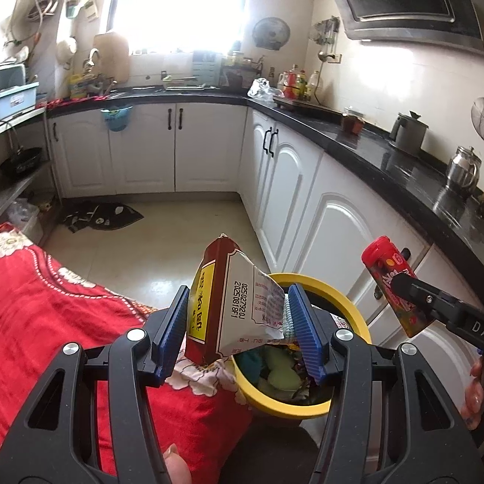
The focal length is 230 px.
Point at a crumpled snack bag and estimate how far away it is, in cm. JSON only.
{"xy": [233, 313], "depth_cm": 9.3}
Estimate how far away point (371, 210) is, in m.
0.411
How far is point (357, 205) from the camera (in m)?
0.454
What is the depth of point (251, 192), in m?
1.246
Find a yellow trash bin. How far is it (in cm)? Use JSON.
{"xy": [315, 408], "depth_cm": 23.6}
